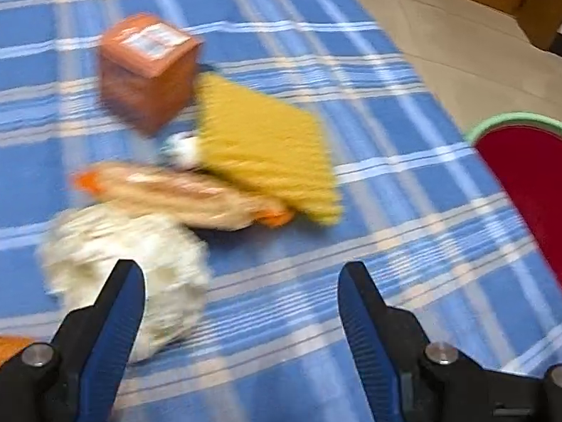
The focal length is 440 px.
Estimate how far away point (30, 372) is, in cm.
6.6
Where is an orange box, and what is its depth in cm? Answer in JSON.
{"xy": [146, 60], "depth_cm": 21.8}
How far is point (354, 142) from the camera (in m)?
0.279
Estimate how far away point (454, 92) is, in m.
1.359
